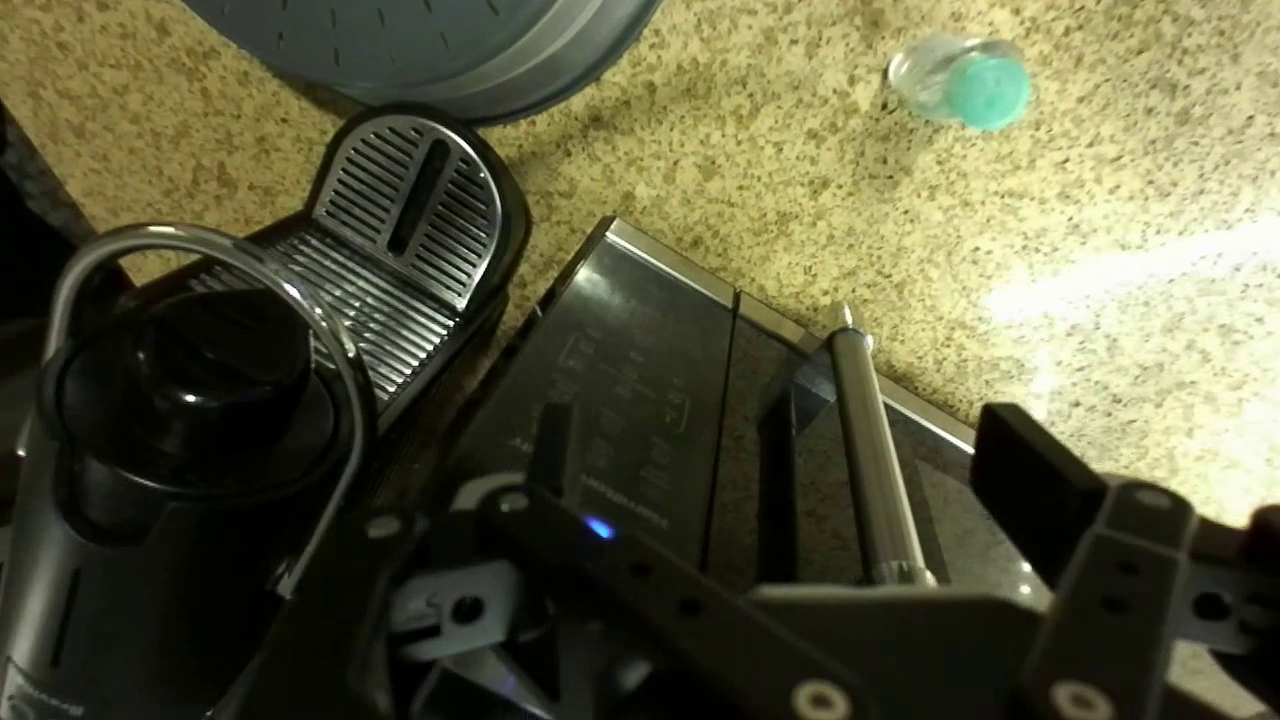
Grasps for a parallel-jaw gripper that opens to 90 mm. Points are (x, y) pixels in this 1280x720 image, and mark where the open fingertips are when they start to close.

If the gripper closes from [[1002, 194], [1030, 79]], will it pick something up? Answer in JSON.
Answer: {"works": false, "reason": "finger_hits_object"}

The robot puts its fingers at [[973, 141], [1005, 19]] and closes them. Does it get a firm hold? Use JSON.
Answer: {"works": true}

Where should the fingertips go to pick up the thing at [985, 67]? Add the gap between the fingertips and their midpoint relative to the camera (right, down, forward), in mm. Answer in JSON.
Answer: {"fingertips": [[959, 146], [965, 13]], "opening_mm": 46, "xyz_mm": [116, -102, 268]}

